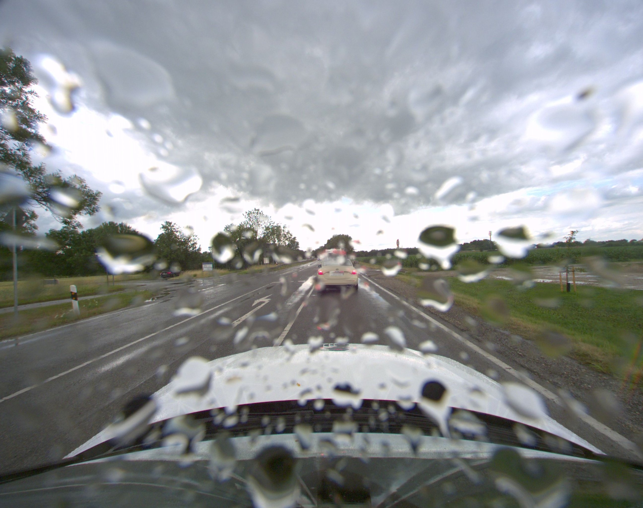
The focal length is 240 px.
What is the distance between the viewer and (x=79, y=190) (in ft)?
45.1

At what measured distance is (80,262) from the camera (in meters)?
45.8

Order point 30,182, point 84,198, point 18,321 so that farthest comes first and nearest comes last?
point 84,198 > point 30,182 > point 18,321

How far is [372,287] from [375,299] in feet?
10.2

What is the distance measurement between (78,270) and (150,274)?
16338 mm

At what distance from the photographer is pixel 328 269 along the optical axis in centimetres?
1001

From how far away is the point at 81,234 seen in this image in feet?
158

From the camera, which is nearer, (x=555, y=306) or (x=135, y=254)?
(x=555, y=306)

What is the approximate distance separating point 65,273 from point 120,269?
9.13 meters

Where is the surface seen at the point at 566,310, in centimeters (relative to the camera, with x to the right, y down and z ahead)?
(779, 185, 781)

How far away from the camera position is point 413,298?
27.6 feet

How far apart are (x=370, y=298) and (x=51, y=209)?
668 inches

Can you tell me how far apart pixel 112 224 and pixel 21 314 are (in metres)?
54.6

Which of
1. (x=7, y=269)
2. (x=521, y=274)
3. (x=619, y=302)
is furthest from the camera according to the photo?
(x=7, y=269)

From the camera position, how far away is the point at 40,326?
611cm

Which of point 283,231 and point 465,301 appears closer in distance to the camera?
point 465,301

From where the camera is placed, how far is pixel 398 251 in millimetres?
20310

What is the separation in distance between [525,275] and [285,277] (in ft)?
59.7

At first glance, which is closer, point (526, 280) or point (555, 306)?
point (555, 306)

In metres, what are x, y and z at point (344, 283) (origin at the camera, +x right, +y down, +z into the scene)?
(0.76, 1.24, 9.90)

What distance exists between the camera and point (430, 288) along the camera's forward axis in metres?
10.9

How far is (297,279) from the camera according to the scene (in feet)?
53.9

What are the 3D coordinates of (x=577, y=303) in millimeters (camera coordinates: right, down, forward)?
(8856, 1767, 8487)
